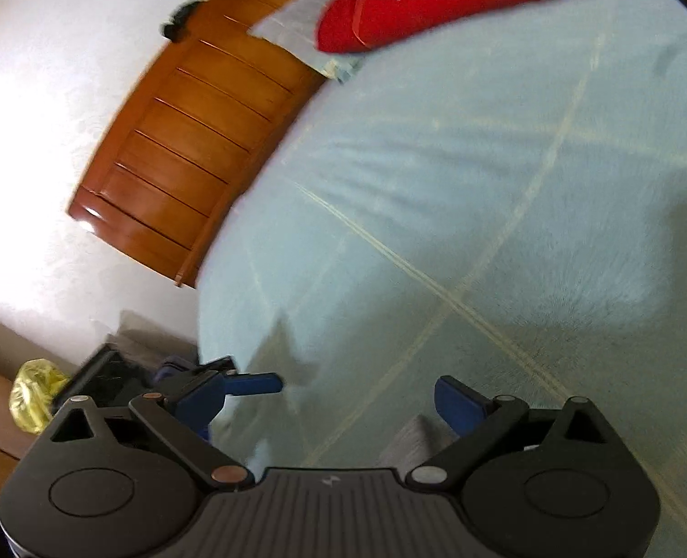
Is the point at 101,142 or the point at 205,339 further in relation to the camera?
the point at 101,142

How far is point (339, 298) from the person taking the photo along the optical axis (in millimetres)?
328

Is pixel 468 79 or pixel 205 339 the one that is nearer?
pixel 468 79

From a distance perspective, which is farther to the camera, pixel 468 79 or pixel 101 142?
pixel 101 142

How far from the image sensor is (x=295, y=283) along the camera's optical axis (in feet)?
1.378

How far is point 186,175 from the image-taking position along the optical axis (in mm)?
967

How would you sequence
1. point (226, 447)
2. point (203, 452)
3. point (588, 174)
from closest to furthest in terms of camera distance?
point (203, 452)
point (588, 174)
point (226, 447)

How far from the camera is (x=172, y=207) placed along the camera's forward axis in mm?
982

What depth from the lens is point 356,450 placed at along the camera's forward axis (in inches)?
8.52

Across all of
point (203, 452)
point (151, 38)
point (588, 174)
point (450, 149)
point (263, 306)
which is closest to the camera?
point (203, 452)

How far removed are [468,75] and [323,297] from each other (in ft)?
1.058

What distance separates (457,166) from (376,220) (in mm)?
103

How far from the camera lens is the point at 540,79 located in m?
0.237

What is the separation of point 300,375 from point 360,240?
0.488 feet

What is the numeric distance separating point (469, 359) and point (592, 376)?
0.077 meters

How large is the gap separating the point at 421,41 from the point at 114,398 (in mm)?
735

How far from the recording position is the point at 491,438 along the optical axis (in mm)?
64

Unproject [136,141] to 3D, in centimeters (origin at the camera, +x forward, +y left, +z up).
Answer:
(88.7, 67.2, 46.3)

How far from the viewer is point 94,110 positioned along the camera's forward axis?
2.744ft

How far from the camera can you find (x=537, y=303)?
6.56 inches

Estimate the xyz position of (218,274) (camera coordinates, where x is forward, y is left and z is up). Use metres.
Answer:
(0.796, 0.309, 0.012)

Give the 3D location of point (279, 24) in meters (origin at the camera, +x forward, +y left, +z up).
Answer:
(0.831, 0.192, 0.814)

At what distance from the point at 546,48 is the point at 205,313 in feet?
2.657
